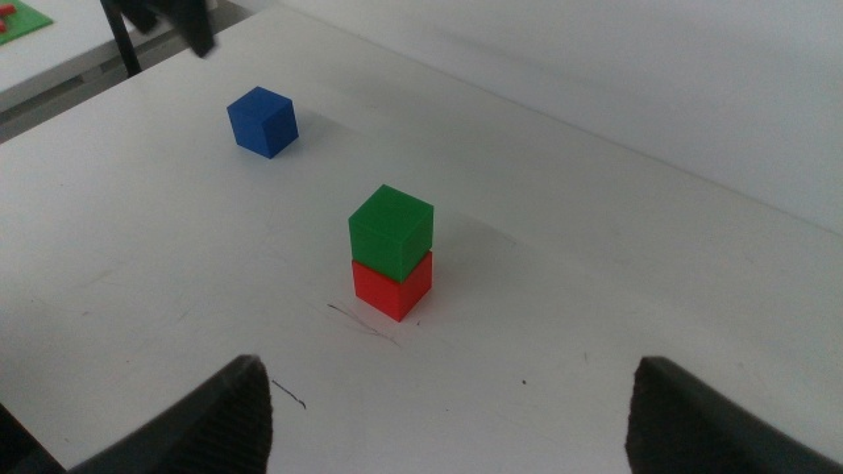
(1) Under 90 cm from my fingertips to the red cube @ column 393, row 291? Return a boolean.
Solution: True
(2) If we only count the gripper's forward direction, how far is the green cube @ column 390, row 225 from the fingertips? Reply in plain English.
Solution: The fingertips would draw level with the green cube @ column 390, row 225 after a forward move of 33.8 cm.
(3) In the left-right direction, how far is the green cube @ column 390, row 225 from the fingers? Reply in plain English.
Solution: The side-to-side move that centers the gripper on the green cube @ column 390, row 225 is 3.0 cm left.
